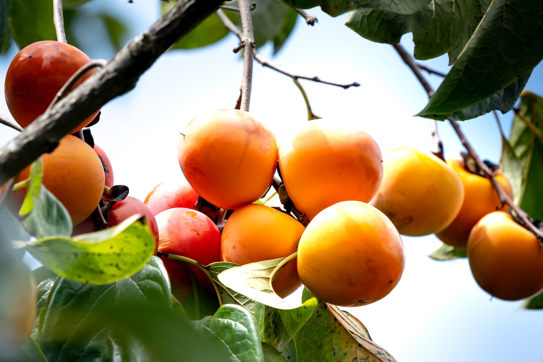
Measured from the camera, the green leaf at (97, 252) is 43.2 cm away.
